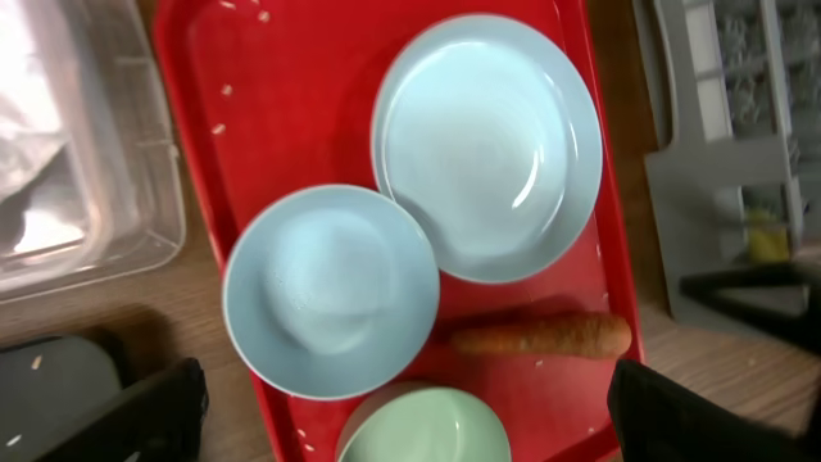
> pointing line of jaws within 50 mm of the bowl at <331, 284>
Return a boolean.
false
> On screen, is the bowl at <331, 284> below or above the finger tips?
above
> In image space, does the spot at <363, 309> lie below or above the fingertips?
above
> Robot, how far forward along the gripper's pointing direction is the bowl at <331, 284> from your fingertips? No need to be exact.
159 mm
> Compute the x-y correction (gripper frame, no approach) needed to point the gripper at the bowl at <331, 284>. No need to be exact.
left by 51 mm / down by 79 mm
